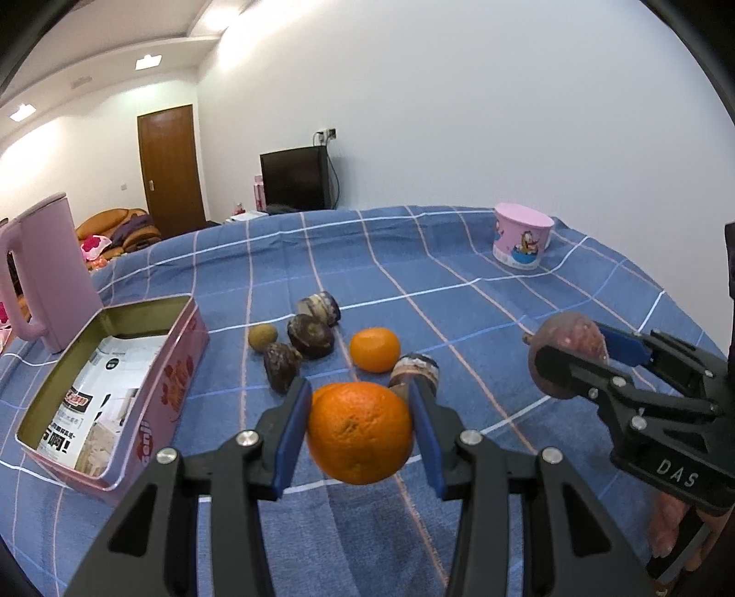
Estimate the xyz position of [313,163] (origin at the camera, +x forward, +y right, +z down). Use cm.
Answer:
(149.8, -27.4, -90.3)

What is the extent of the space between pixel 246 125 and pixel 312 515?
2994 mm

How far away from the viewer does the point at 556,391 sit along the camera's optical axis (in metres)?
0.13

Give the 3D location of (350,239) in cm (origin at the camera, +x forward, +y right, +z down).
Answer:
(41.5, -1.3, -11.2)

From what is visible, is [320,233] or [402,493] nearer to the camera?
[402,493]

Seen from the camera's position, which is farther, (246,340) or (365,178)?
(365,178)

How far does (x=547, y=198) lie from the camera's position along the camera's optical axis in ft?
2.65

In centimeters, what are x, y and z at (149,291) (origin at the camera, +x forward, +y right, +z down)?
(34.5, -32.4, -3.4)

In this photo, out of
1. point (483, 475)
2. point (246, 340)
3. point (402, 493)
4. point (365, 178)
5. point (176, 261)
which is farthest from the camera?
point (365, 178)

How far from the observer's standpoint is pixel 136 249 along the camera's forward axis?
231.0 cm

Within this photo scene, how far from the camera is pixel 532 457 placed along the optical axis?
68 millimetres

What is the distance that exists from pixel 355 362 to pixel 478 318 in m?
0.14

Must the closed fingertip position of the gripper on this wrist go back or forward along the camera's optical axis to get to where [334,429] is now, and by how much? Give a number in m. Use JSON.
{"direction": "back", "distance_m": 0.033}

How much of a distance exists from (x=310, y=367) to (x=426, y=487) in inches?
5.20

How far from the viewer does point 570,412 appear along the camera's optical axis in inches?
6.38

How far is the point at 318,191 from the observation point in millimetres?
1588

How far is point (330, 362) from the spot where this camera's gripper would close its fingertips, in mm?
104

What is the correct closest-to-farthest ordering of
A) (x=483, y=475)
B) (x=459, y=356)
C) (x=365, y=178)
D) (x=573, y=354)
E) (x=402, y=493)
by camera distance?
(x=483, y=475), (x=573, y=354), (x=402, y=493), (x=459, y=356), (x=365, y=178)

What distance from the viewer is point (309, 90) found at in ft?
4.65

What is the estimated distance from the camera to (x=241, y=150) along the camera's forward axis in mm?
2368

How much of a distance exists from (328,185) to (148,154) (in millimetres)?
3392

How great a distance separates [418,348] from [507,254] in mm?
267

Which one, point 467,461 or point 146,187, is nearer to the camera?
point 467,461

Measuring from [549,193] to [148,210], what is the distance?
4.51 meters

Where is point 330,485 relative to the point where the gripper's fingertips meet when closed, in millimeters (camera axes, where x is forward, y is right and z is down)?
(8, -16, 63)

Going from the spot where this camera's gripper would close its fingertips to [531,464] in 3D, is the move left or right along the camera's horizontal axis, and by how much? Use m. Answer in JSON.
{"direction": "right", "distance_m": 0.053}

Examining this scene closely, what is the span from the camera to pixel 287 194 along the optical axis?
181.7 centimetres
